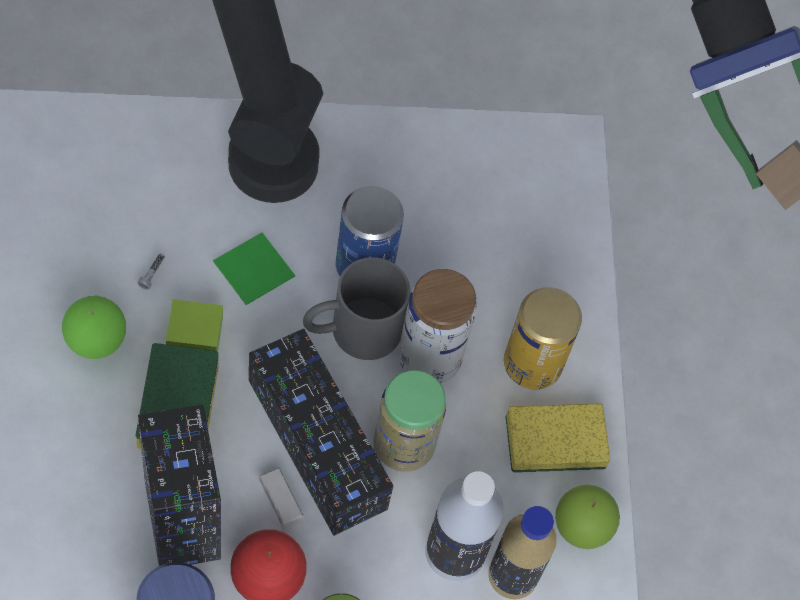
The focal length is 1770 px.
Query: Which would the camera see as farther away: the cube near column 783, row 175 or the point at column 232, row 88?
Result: The point at column 232, row 88.
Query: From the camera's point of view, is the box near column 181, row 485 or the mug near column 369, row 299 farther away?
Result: The mug.
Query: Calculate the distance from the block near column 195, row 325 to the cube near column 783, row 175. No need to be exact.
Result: 0.6m.
